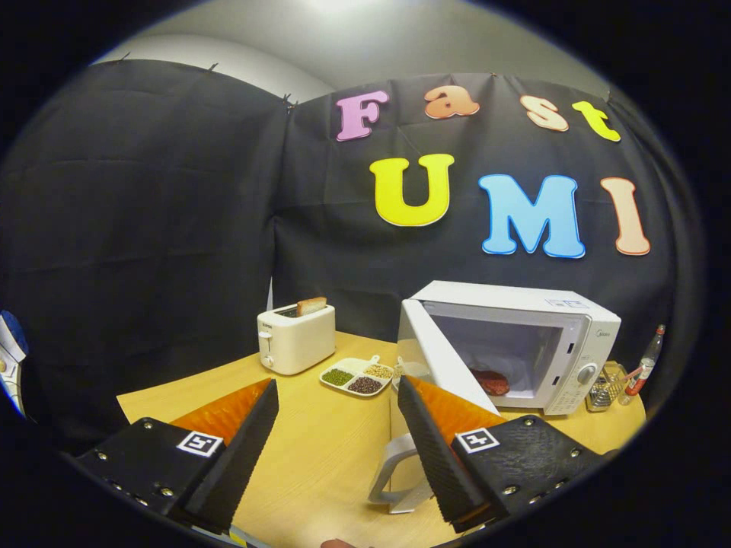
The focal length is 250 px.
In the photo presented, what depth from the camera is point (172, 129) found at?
0.53 metres

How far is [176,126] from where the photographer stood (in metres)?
0.54

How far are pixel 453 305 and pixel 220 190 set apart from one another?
2.874ft

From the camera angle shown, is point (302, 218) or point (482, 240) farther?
point (302, 218)

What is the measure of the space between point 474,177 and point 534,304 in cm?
58.1

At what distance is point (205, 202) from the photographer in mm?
719

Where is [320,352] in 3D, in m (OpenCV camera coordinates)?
(-0.111, 0.232, 0.603)

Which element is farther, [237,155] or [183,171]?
[237,155]

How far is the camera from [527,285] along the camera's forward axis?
2.178ft

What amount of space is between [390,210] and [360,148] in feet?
1.15

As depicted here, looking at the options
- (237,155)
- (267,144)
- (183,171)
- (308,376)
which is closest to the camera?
(308,376)

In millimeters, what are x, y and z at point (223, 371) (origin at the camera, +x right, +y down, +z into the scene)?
(-358, 287, 517)

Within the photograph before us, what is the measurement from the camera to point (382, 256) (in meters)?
0.87

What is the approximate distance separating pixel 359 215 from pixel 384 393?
688 mm

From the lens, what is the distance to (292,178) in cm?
97.4

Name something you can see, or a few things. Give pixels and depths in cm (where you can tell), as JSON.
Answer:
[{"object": "bottle", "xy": [644, 364]}, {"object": "wooden table", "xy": [317, 449], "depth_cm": 29.5}, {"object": "white microwave", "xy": [531, 335]}, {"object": "microwave door handle", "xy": [399, 476]}, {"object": "white toaster", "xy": [295, 337], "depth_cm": 51.5}, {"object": "wire holder", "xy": [604, 384]}]

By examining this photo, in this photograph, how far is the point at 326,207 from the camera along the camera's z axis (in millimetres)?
939

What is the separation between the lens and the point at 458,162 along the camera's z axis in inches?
30.02
